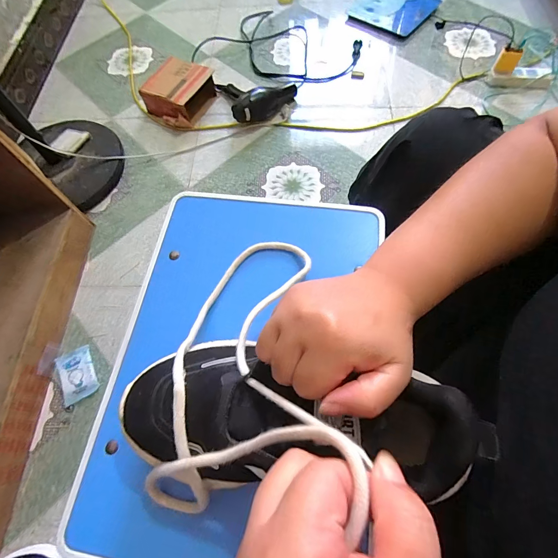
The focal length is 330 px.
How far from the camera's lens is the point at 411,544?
0.108 m

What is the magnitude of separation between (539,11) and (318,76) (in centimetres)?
80.6

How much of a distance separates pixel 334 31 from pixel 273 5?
290 millimetres

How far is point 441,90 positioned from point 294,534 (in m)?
1.288

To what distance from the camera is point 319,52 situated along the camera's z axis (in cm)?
116.0

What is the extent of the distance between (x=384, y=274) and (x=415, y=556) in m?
0.152

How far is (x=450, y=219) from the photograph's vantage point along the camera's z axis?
0.238 meters

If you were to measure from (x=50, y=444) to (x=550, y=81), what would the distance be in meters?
1.655

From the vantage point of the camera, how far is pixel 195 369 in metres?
0.238

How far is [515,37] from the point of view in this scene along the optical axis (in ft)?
3.734

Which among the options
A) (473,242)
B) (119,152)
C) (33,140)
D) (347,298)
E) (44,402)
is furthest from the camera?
(119,152)

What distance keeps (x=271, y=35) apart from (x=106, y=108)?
0.671 m

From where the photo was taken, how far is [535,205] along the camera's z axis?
0.240 meters

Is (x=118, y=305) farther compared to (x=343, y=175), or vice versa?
(x=343, y=175)

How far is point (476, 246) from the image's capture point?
0.765ft

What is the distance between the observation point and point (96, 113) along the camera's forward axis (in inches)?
44.37

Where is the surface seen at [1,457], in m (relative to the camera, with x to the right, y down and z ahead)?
(-0.529, 0.340, 0.624)

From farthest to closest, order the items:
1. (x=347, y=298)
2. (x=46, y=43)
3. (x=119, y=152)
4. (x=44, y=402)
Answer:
(x=46, y=43) > (x=119, y=152) > (x=44, y=402) > (x=347, y=298)

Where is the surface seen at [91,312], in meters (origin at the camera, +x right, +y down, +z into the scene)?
(-0.462, 0.083, 0.809)

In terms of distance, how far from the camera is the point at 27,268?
0.760 m

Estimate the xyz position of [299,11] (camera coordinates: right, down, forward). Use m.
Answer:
(0.080, -1.058, 1.299)

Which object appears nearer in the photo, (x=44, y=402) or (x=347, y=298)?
(x=347, y=298)

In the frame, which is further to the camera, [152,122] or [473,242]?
[152,122]
